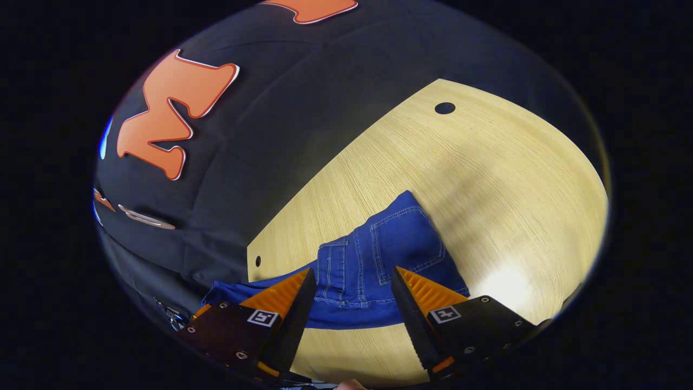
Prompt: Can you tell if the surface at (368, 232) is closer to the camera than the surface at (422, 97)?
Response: Yes

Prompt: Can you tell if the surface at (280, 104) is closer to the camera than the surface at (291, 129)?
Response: Yes

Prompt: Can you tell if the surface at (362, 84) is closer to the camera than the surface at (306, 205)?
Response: Yes

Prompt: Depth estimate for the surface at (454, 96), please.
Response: The surface at (454, 96) sits about 31 cm away.

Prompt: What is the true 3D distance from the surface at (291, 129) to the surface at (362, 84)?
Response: I get 22 cm.

